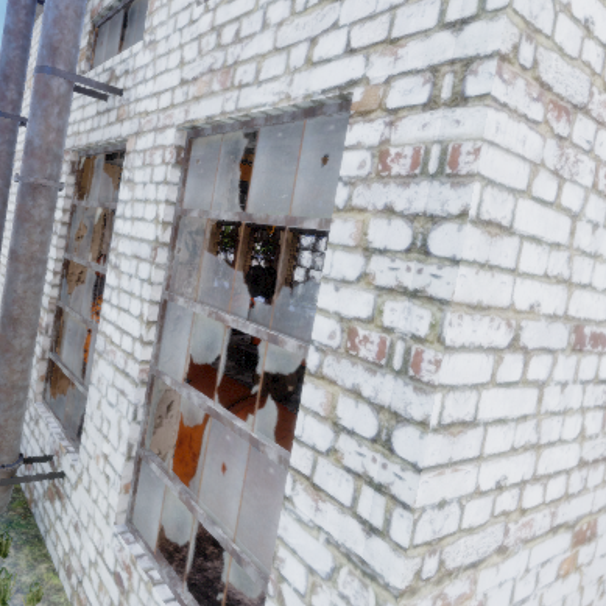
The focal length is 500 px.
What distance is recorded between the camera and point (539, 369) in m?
4.07

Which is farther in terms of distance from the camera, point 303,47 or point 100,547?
point 100,547

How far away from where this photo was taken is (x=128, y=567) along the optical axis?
599 cm

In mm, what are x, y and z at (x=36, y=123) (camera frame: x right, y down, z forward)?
(-3930, -2653, 6680)

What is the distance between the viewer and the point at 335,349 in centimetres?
379

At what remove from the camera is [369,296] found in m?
3.59

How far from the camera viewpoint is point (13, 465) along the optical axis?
7.37 m

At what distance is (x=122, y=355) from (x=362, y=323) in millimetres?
4155

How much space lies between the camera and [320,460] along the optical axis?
3850 mm

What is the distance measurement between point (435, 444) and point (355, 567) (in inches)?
41.0

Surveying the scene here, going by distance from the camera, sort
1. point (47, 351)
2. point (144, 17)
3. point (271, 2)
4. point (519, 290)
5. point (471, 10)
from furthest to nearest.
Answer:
point (144, 17) → point (47, 351) → point (271, 2) → point (519, 290) → point (471, 10)

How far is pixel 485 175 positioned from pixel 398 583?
2541 millimetres

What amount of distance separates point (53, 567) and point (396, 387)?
7427mm

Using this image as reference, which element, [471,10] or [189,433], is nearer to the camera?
[471,10]

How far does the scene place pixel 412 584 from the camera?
3408 mm

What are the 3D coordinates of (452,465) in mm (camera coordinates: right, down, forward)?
(924, 1018, 3477)

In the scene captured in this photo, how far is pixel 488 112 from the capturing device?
9.98 feet

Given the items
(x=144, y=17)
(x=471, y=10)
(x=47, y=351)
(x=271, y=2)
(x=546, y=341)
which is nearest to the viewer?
(x=471, y=10)

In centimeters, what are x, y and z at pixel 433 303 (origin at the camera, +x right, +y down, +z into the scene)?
(78, -2, 324)

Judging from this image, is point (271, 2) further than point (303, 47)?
Yes

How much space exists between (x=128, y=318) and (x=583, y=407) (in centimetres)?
507

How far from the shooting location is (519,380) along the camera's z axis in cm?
389

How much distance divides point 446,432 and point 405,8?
2.87 m
